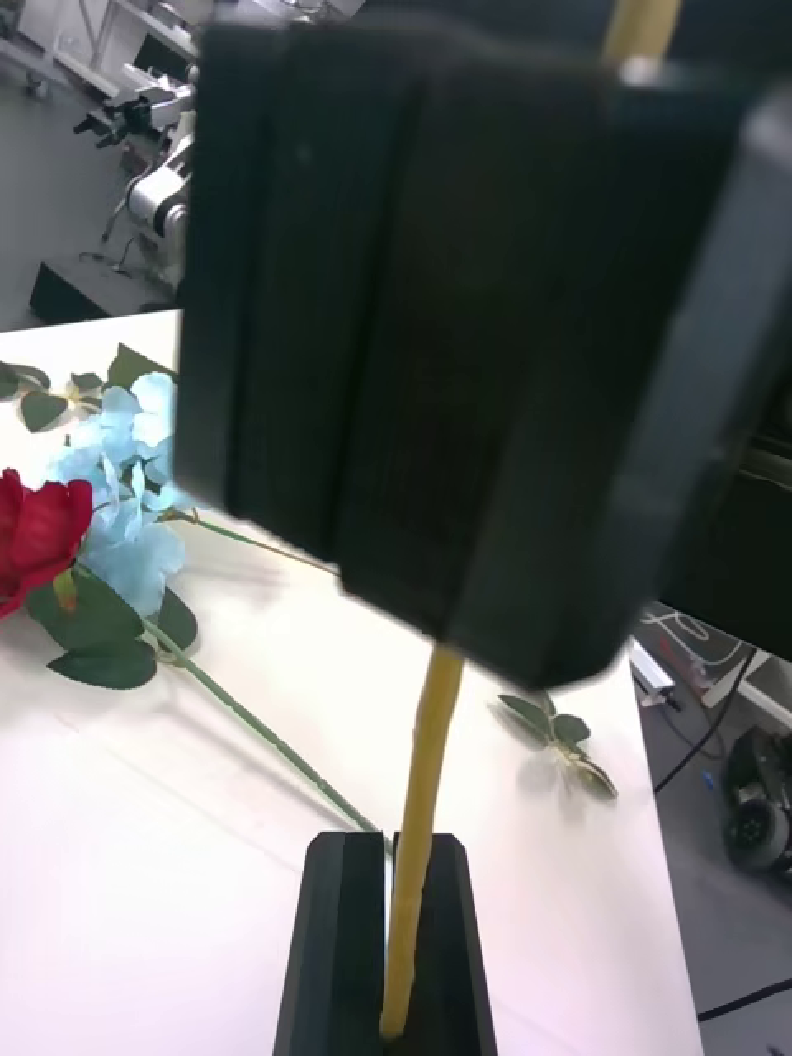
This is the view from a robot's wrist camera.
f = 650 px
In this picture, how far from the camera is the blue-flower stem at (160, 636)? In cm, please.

37.5

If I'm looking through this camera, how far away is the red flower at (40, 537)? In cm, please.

32.3

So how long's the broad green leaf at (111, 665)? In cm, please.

5.7

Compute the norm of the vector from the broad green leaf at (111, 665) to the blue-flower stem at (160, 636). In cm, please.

3.1

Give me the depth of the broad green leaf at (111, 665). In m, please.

0.367

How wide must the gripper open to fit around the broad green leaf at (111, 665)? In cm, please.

2.3

